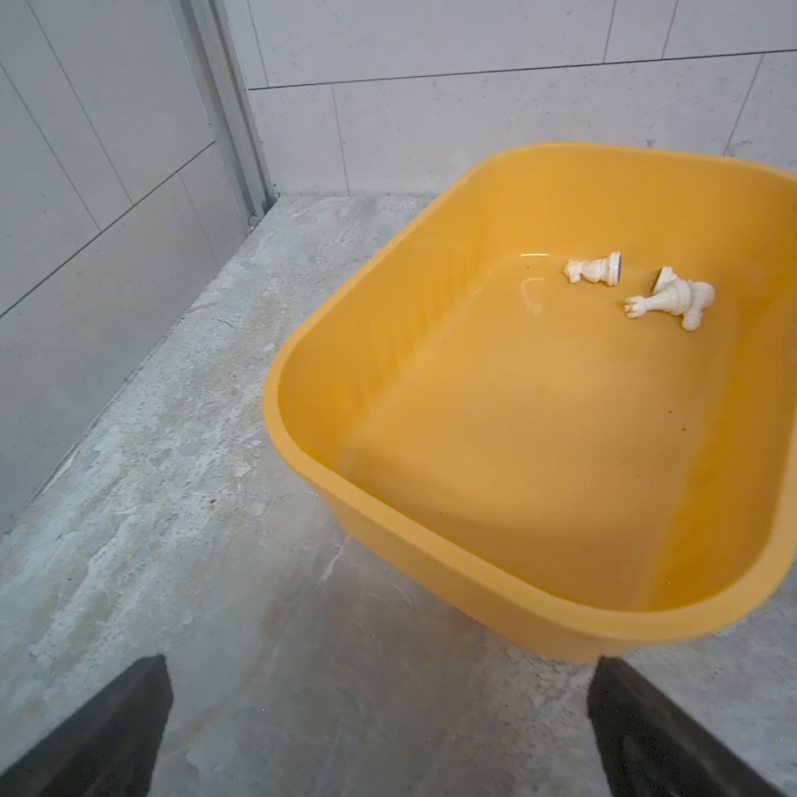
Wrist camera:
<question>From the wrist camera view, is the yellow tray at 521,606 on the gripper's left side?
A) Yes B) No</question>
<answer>B</answer>
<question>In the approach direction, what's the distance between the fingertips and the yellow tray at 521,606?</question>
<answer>1.3 cm</answer>
